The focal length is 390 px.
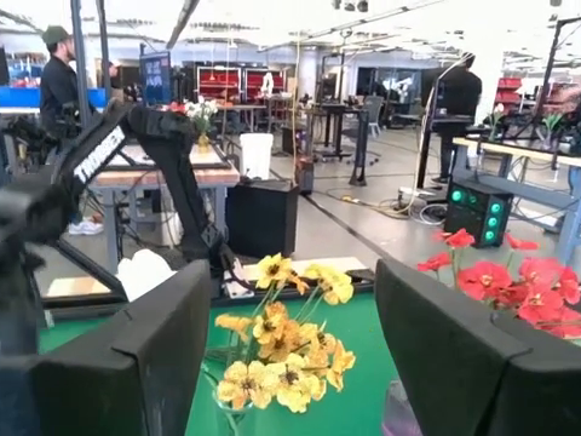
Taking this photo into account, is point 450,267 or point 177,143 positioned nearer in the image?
point 450,267

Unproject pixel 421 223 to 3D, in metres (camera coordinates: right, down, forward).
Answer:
(1.352, 0.055, 4.239)

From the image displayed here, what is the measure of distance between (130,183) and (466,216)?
3.041m

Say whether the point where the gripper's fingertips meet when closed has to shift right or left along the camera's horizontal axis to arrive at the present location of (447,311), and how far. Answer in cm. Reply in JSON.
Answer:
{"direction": "right", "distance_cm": 2.9}

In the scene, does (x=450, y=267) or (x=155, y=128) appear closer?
(x=450, y=267)

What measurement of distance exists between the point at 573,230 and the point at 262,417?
3.577 m

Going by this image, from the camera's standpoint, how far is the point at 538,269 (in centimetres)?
35.4

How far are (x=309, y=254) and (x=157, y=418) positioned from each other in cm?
333.1

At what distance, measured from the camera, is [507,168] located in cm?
381.0

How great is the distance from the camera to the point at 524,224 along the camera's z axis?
12.796 feet

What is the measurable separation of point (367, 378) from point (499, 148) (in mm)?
3526

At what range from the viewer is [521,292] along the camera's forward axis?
0.341 meters

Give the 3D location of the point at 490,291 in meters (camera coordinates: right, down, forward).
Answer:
(0.169, 0.062, 0.350)

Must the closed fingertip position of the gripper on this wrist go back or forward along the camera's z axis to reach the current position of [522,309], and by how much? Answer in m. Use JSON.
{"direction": "forward", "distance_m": 0.229}

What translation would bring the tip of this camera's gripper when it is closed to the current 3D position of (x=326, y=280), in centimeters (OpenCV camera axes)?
(3.1, 3.8, 25.0)

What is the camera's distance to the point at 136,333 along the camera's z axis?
0.062m

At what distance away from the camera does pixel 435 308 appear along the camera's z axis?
0.079 m

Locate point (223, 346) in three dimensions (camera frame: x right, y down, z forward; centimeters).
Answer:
(-12.0, 22.8, 68.7)

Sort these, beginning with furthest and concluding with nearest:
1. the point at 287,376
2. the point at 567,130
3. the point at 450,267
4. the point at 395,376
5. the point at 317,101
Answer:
the point at 317,101 → the point at 567,130 → the point at 395,376 → the point at 450,267 → the point at 287,376

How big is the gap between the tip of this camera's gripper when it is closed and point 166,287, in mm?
38

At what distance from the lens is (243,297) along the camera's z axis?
83.4 cm

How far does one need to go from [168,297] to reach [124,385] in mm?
28

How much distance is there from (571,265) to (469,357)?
398.4 cm

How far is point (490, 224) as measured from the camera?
11.997 ft

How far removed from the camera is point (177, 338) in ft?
0.240

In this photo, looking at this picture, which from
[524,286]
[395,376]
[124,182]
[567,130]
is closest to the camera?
[524,286]

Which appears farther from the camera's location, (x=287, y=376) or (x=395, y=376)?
(x=395, y=376)
